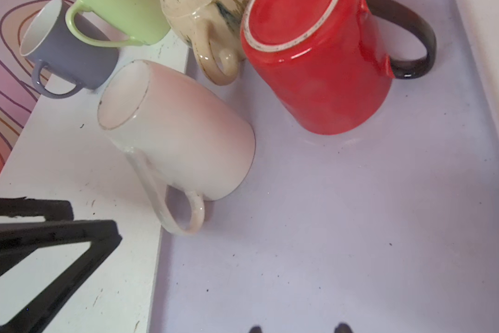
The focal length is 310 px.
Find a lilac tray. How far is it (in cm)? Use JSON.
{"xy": [368, 229], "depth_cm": 20.6}
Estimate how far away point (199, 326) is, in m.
0.240
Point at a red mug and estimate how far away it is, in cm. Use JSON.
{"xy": [309, 32], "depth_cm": 17.2}
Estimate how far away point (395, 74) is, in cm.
22.2
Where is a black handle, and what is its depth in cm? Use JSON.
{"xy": [383, 7], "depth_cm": 17.8}
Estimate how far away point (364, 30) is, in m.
0.186
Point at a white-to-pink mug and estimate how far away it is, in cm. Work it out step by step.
Location: (186, 143)
Endpoints: (136, 173), (210, 91)
Size in the image = √((210 - 136)² + (173 - 91)²) = 110 px
Physical size ≈ 7.5 cm
Distance from the camera = focal length · physical size / size in the image = 310 · 7.5 / 110 = 21.1 cm
